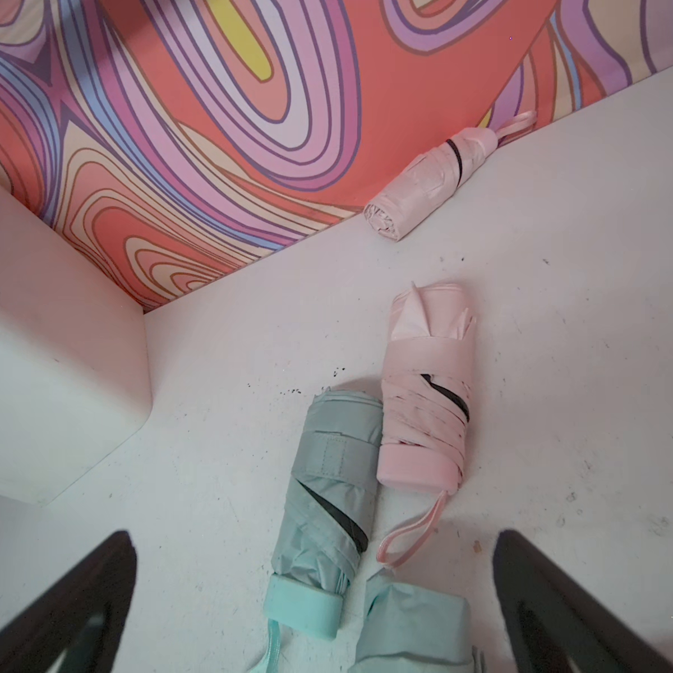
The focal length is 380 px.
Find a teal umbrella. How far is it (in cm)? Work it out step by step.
Position in the image: (326, 526)
Endpoints: (280, 526), (367, 545)
Apparent span = √((367 − 280)² + (545 − 526)²) = 89 px
True span ≈ 6.5 cm
Depth = focal length × true span / apparent span = 380 × 6.5 / 89 = 27.8 cm
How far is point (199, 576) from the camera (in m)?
0.323
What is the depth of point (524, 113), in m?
0.450
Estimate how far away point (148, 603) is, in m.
0.332
